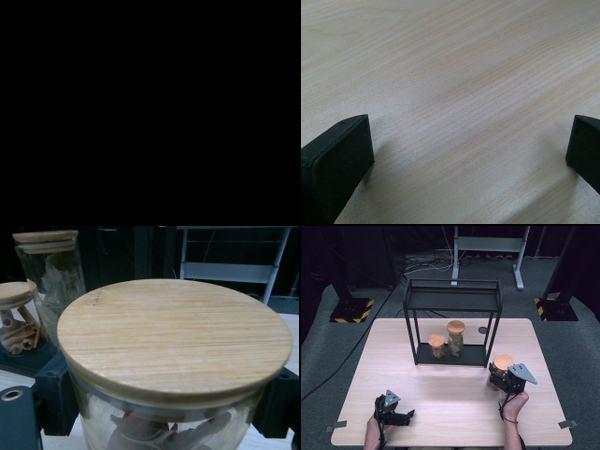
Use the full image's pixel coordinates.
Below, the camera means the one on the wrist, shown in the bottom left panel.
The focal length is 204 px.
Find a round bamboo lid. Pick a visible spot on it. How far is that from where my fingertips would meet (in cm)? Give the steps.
Where the fingertips would meet: pixel (154, 349), depth ≈ 11.2 cm
Round bamboo lid: pixel (175, 342), depth ≈ 6.0 cm
Ahead = object depth - fingertip depth = 6.0 - 11.2 = -5.2 cm
Right of the fingertips ≈ 0.2 cm
Down from the fingertips ≈ -0.5 cm
Distance = √(ahead² + right² + down²) = √((-5.2)² + 0.2² + (-0.5)²) = 5.2 cm
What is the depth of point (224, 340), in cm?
6.1
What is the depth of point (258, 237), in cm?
164.4
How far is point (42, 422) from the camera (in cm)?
6.8
